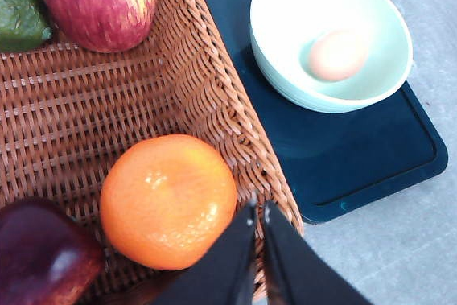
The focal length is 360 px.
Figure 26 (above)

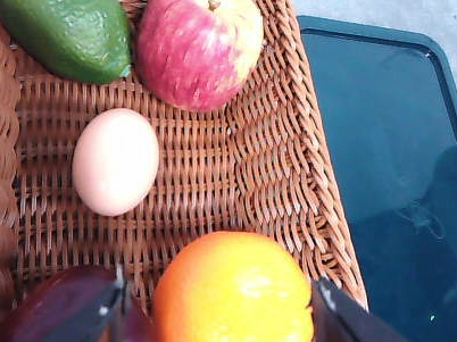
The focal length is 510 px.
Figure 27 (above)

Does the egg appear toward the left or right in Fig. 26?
Right

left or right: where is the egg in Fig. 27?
Left

